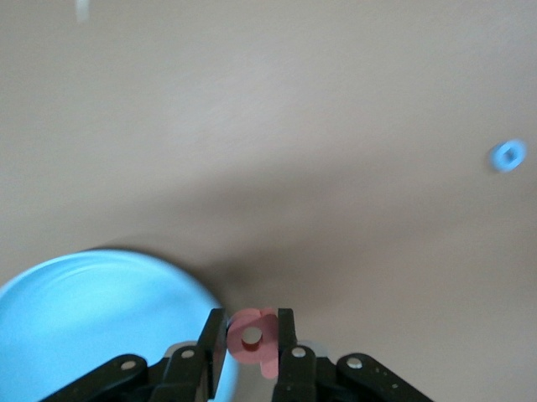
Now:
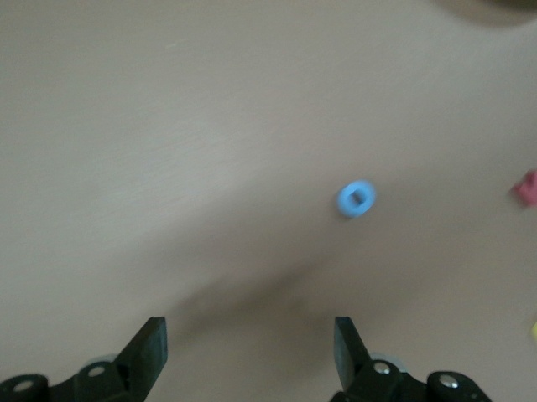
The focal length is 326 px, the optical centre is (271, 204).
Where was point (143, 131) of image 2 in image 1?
[349, 62]
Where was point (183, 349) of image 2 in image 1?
[343, 252]
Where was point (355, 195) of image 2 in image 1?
[509, 153]
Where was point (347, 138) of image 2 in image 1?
[512, 99]
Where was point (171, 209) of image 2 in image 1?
[358, 135]
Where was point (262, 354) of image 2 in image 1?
[401, 268]
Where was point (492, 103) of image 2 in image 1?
out of view
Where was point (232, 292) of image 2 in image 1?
[390, 213]
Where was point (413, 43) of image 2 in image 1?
out of view
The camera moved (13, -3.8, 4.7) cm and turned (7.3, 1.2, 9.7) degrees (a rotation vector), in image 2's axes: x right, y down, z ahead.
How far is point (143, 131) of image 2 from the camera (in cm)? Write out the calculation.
Match in image 1: (349, 62)
Lens distortion: small
Without the rotation = (349, 62) rotated by (-7.3, -1.2, -9.7) degrees = (318, 100)
Parallax in x = 318 - 143 = 175 px
Pixels from centre = 318 - 271 = 47 px
Depth = (focal length · move right - pixels from centre · move ahead) / parallax = (326 · 13 - 47 · 4.7) / 175 = (4238 - 220.9) / 175 = 4017.1 / 175 = 23.0 cm
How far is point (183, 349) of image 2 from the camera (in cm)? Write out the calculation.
Match in image 1: (343, 252)
Lens distortion: small
Without the rotation = (343, 252) rotated by (-7.3, -1.2, -9.7) degrees = (348, 282)
Parallax in x = 348 - 183 = 165 px
Pixels from centre = 348 - 271 = 77 px
Depth = (focal length · move right - pixels from centre · move ahead) / parallax = (326 · 13 - 77 · 4.7) / 165 = (4238 - 361.9) / 165 = 3876.1 / 165 = 23.5 cm
